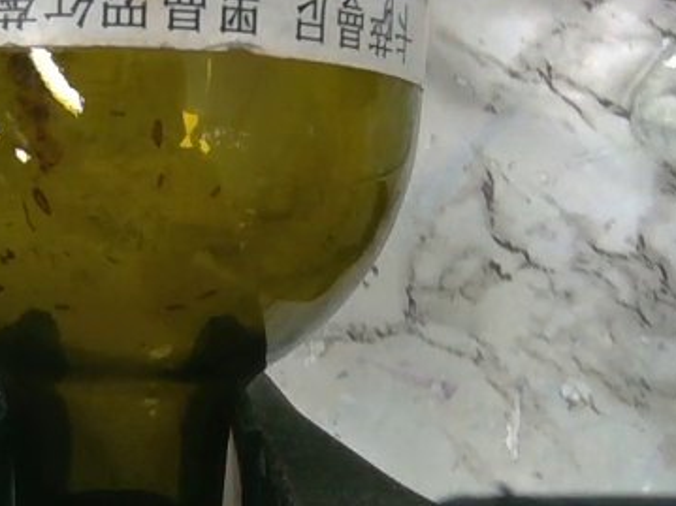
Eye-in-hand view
Give me the direct distance from the spot at pixel (422, 275) to the spot at pixel (505, 311). Use meters. Format: JSON
=> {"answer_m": 0.023}
What's the distance from my viewpoint to the spot at pixel (422, 275), in meters? Format: JSON
=> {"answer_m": 0.223}
What is the distance between the camera and the spot at pixel (402, 46), in meters? Format: JSON
=> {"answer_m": 0.090}
the depth at the spot at pixel (505, 311), in meters? Format: JSON
=> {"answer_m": 0.224}
What distance is the spot at pixel (454, 126) from the camera at, in meters? Format: JSON
=> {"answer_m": 0.213}
